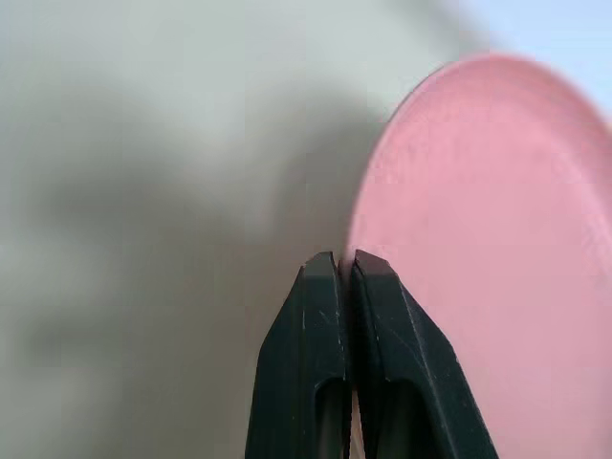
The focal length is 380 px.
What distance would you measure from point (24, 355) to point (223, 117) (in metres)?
0.12

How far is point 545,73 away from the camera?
15.9 centimetres

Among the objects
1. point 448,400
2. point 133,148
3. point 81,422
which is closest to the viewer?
point 448,400

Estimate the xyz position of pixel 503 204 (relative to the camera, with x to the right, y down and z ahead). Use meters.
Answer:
(0.083, -0.011, 0.159)

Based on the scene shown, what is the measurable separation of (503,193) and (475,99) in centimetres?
4.2

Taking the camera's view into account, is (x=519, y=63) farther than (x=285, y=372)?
Yes

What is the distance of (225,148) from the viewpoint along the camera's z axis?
0.539 ft

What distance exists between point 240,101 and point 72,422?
0.461 feet

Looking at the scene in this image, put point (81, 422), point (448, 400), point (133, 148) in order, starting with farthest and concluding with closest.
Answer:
point (133, 148)
point (81, 422)
point (448, 400)

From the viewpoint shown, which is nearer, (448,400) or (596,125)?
(448,400)

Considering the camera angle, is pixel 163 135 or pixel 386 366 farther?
pixel 163 135

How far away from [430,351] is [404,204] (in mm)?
72

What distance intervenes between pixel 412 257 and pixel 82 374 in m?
0.10

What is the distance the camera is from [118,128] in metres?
0.14

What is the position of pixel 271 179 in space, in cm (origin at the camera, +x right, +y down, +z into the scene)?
(-1.6, -2.3, 16.9)

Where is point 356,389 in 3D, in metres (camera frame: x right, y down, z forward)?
(0.010, 0.032, 0.076)

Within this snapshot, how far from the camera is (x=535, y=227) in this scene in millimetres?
170

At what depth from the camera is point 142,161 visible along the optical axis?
142 millimetres

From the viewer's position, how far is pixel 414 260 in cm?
12.8

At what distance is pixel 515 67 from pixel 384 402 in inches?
5.85

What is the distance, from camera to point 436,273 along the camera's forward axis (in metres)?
0.13

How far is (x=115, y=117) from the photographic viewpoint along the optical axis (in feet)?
0.47

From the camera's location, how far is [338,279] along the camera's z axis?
0.08 metres
